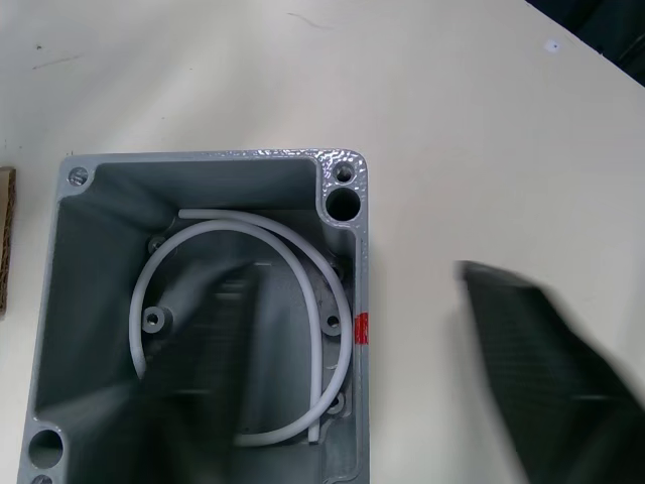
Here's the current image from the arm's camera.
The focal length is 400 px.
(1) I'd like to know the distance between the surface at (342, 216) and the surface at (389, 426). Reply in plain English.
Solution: About 2.5 inches apart.
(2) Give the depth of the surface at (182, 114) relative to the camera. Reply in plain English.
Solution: Its depth is about 5.3 inches.
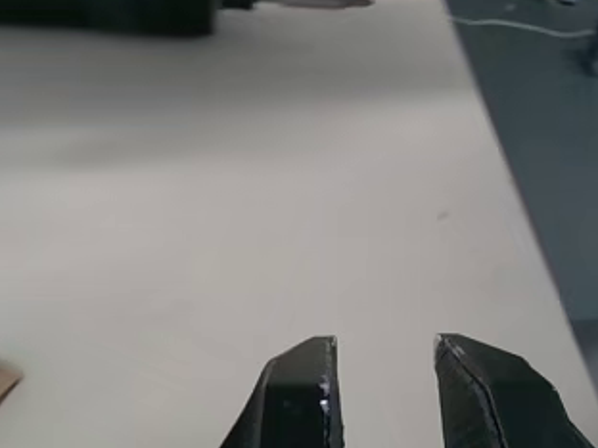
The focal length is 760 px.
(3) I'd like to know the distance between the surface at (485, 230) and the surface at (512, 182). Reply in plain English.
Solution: About 1.2 inches apart.
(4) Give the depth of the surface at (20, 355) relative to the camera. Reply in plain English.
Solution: Its depth is about 8.8 inches.
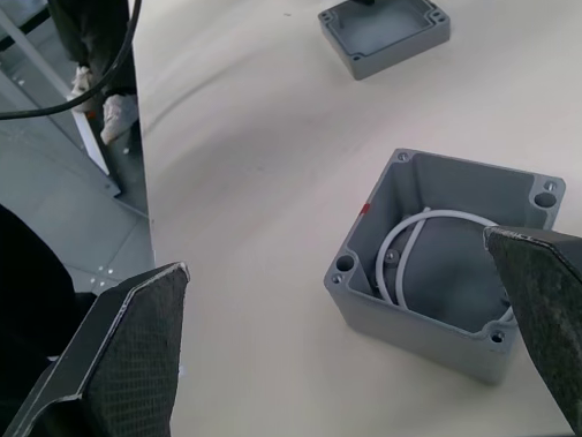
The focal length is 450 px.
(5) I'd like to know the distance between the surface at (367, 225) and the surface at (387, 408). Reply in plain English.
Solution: About 2.9 inches apart.
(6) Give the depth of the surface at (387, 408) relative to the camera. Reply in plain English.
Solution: Its depth is about 6.9 inches.
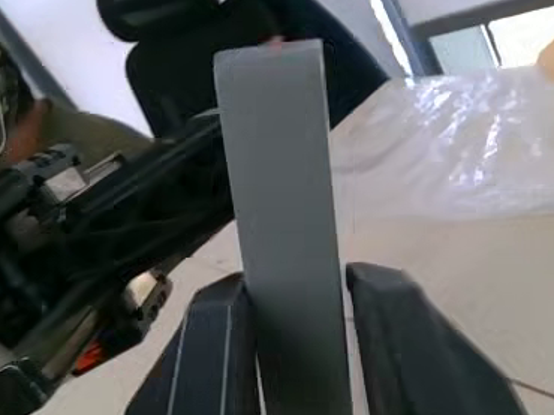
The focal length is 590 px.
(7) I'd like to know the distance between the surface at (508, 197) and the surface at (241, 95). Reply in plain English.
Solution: About 16.4 inches apart.
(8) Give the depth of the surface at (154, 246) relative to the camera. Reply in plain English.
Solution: Its depth is about 6.1 inches.
